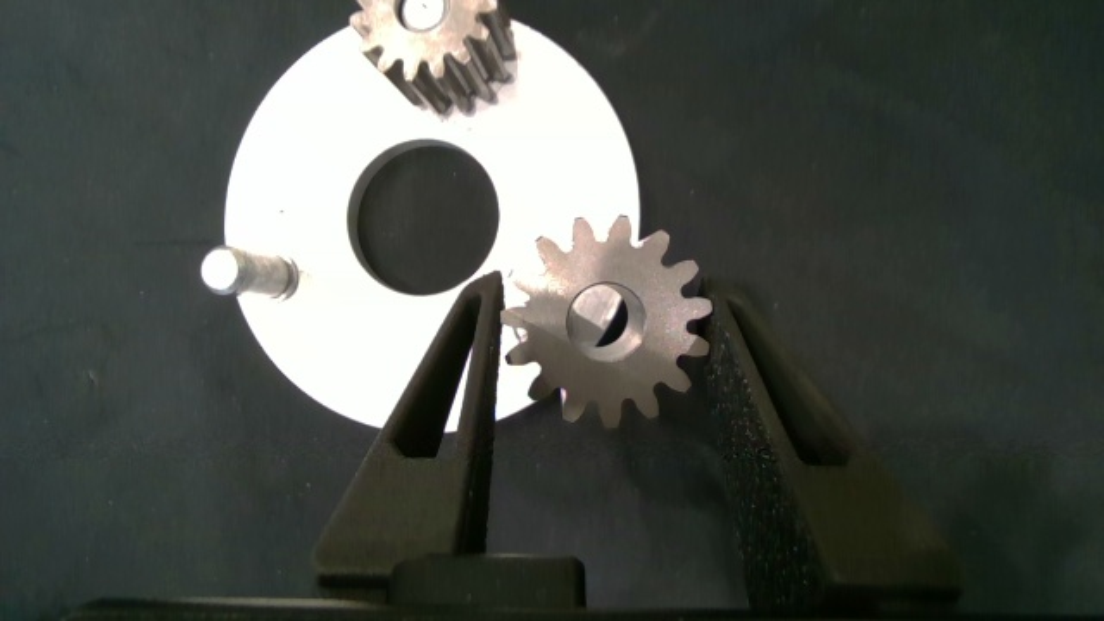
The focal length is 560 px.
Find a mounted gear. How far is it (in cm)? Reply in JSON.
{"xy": [439, 42], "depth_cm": 14.9}
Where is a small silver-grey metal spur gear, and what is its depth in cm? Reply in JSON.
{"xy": [627, 292], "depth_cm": 11.1}
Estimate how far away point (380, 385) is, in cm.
17.9
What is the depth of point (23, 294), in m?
0.201
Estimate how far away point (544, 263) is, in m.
0.109
